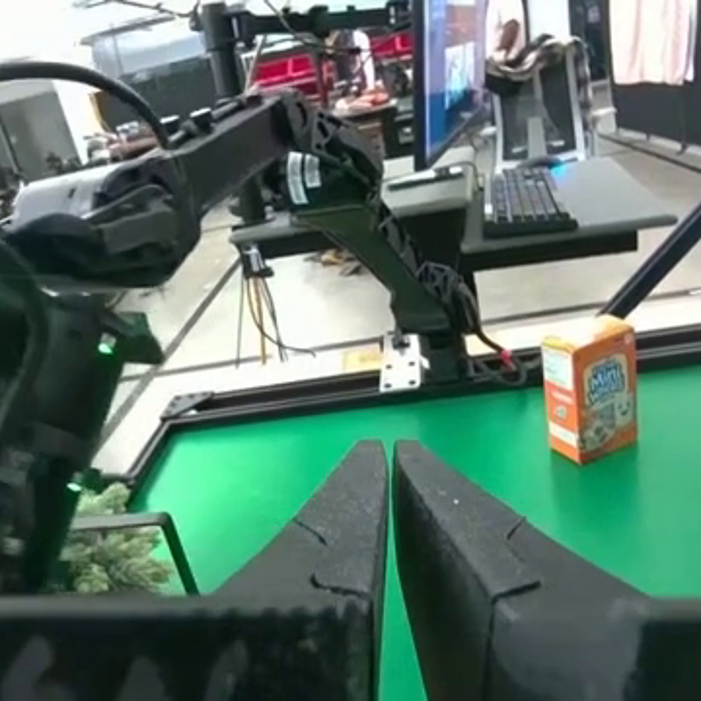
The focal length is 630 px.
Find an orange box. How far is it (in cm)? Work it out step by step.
Pixel: (590, 357)
Endpoints: (546, 393), (635, 387)
Apparent size = √((635 - 546)² + (393 - 387)²) = 89 px
Physical size ≈ 8.3 cm
Distance = focal length · physical size / apparent size = 630 · 8.3 / 89 = 58.8 cm
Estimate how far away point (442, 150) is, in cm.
107.6
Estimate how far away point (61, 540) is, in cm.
25.8
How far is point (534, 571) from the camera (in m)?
0.062
